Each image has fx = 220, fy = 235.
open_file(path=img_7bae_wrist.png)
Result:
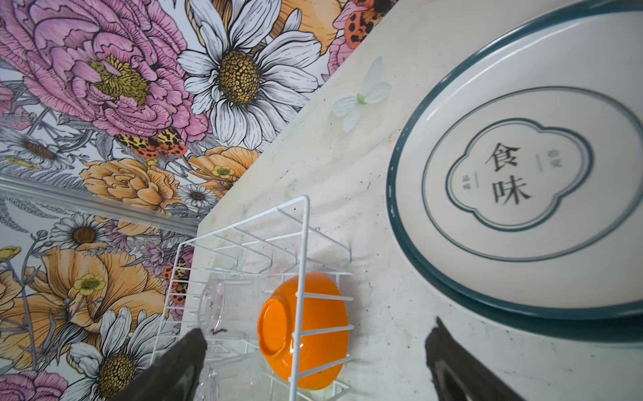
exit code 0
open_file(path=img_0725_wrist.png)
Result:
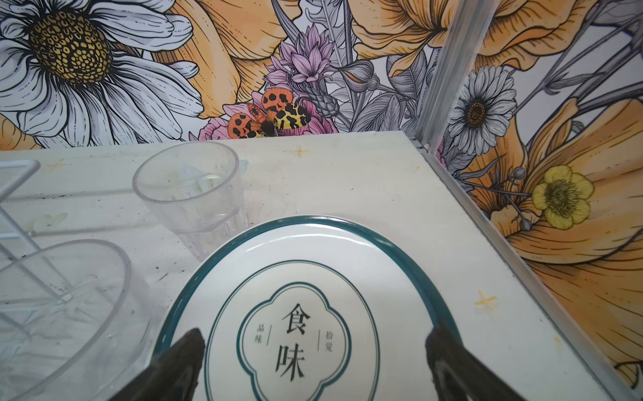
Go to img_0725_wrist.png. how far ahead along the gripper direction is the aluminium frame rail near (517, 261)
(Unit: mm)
172
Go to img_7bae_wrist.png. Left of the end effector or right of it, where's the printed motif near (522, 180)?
right
